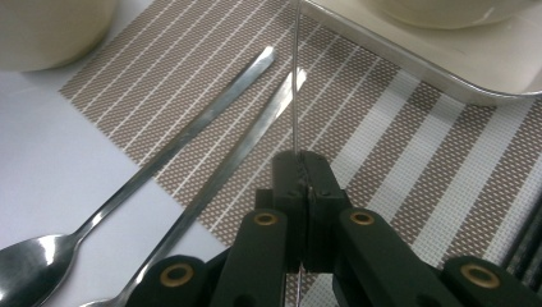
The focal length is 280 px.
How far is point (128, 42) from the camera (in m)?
0.168
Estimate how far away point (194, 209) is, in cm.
12.7
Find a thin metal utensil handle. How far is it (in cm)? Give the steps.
Position in the image: (262, 60)
Endpoints: (78, 239), (274, 50)
Size in the image = sqrt((274 - 78)**2 + (239 - 50)**2) = 272 px
Physical size ~ 13.4 cm
Depth = focal length * physical size / size in the image = 280 * 13.4 / 272 = 13.8 cm
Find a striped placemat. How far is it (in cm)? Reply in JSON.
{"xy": [435, 159], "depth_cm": 12.1}
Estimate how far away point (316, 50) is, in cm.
14.8
